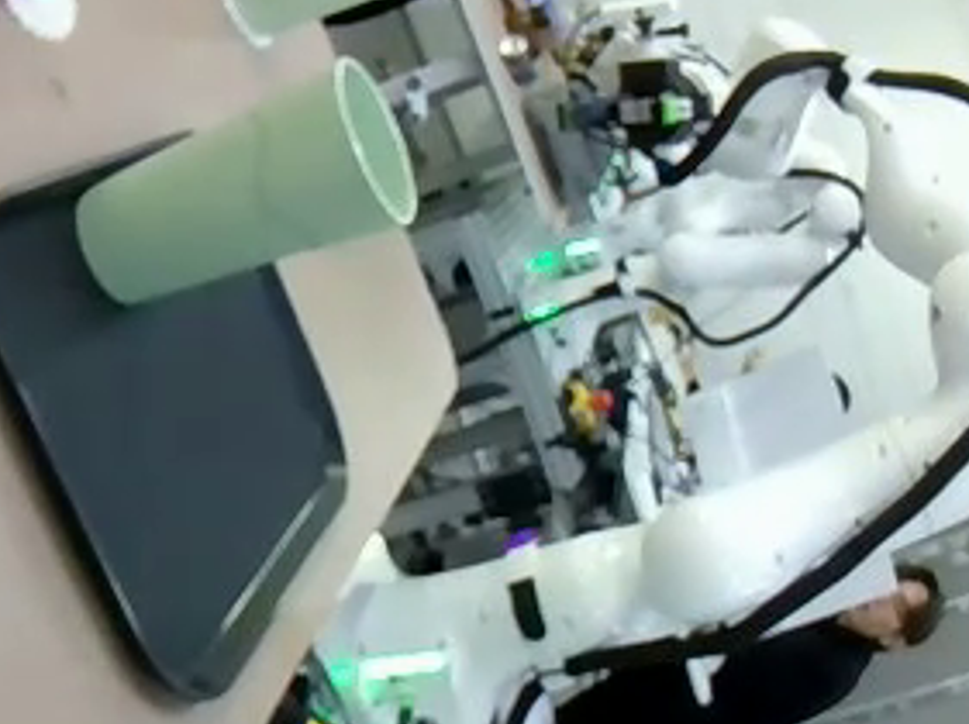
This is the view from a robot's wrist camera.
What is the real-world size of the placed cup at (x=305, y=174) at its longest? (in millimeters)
173
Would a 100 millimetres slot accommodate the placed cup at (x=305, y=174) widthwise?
yes
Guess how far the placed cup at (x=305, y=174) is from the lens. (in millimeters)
567
